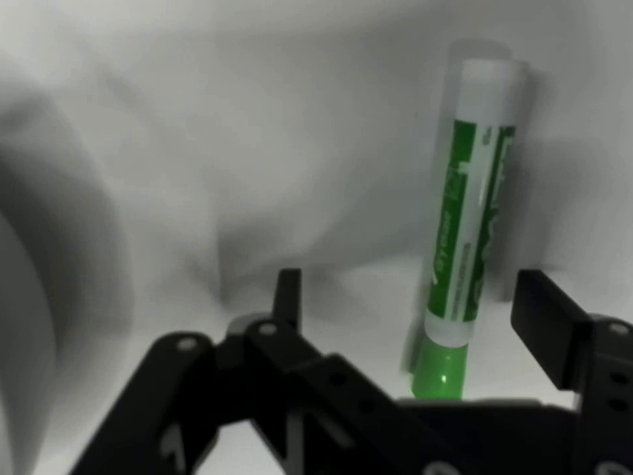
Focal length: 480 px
Query: camera to the surface at (248, 83) distance pls
Result: 14.8cm
Query: Between the surface at (514, 26) and the dry-erase marker at (466, 225), how far is it?
Result: 6.0cm
Query: Estimate how far from the lens the dry-erase marker at (466, 225) is.
Result: 14.9cm
